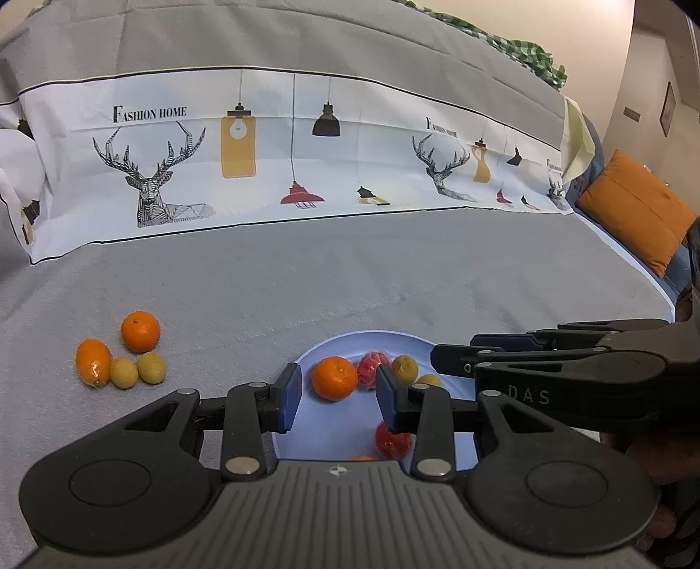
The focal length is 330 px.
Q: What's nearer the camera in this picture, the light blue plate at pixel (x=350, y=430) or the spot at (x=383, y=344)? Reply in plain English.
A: That would be the light blue plate at pixel (x=350, y=430).
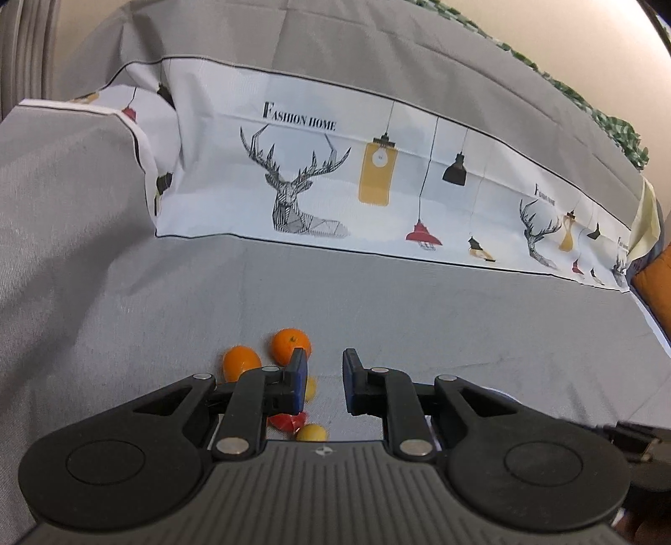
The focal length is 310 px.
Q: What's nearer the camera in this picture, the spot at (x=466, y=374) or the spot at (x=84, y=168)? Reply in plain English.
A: That would be the spot at (x=84, y=168).
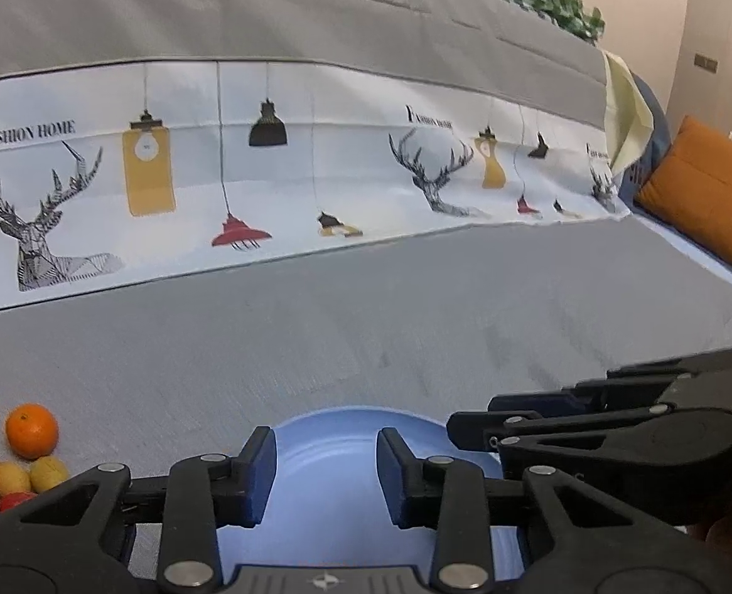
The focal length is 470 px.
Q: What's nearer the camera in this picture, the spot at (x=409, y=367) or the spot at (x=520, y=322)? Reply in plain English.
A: That would be the spot at (x=409, y=367).
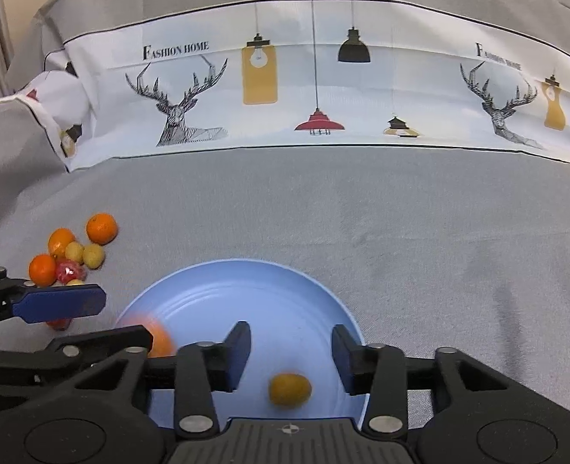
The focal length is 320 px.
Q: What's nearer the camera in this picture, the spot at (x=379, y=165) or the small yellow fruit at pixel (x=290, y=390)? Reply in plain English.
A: That would be the small yellow fruit at pixel (x=290, y=390).
